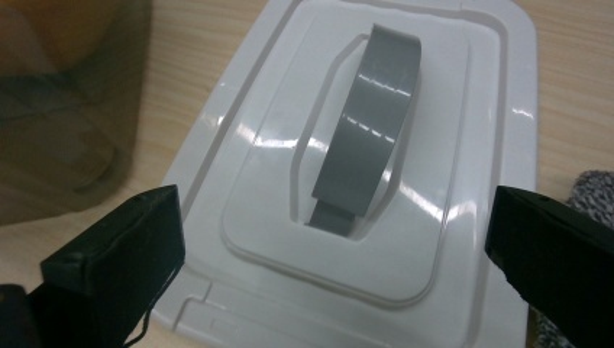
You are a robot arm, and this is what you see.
How wide is the grey handle at (369, 115), so I know how far to open the claw?
=> Looks like 2.4 cm.
What distance separates the lid at (464, 167) from the camera?
=> Around 16.2 cm.
longest dimension the grey handle at (369, 115)
=> Roughly 9.9 cm at its longest.
Work out how far the grey handle at (369, 115) is from the camera's viewpoint.
=> Roughly 12.8 cm.
What's the depth to the cloth at (590, 189)?
=> Close to 12.9 cm.
Taking depth into account, what's the distance between the cloth at (590, 189) and the lid at (464, 167)?
=> 5.0 cm
